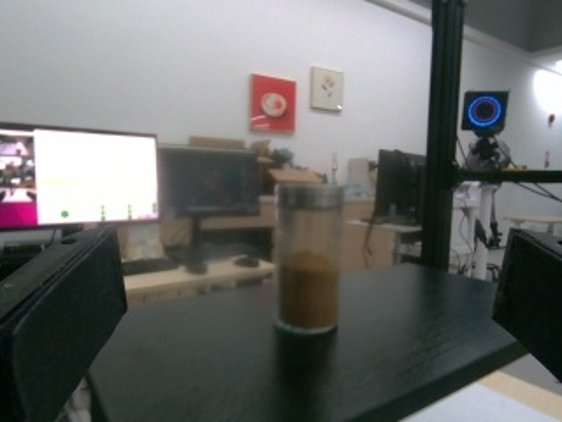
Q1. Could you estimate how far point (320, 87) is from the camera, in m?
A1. 3.549 m.

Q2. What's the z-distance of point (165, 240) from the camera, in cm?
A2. 181.4 cm.

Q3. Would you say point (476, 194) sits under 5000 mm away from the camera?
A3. Yes.

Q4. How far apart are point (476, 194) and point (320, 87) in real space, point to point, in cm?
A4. 165.7 cm.

